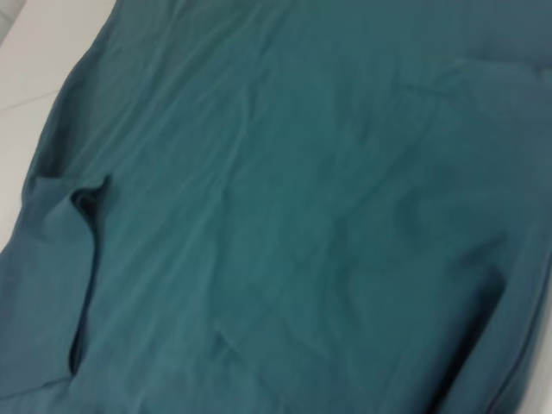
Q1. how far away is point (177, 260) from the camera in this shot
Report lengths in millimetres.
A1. Around 341 mm.

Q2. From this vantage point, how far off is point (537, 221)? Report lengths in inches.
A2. 8.5 in from the camera.

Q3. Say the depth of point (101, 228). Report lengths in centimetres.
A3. Approximately 40.9 cm.

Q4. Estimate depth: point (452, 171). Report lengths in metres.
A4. It's roughly 0.253 m from the lens.

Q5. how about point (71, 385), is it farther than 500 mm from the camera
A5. nope

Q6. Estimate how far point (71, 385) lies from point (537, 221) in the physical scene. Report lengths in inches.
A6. It's about 11.6 in.

